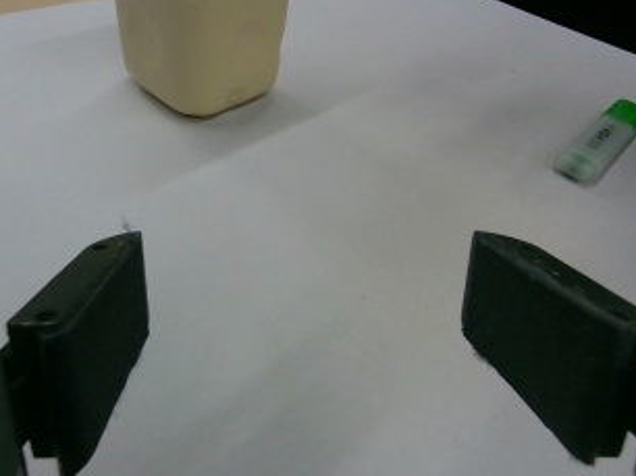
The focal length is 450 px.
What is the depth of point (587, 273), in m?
0.229
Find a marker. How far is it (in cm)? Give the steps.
Position in the image: (599, 146)
Edge pixels: (588, 126), (618, 155)
Span in pixels = √((618 − 588)² + (155 − 126)²) = 42 px
True span ≈ 2.7 cm
Distance = focal length × true span ÷ span in pixels = 450 × 2.7 ÷ 42 = 28.9 cm
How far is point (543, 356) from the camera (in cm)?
7.9
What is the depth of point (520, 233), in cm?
24.4
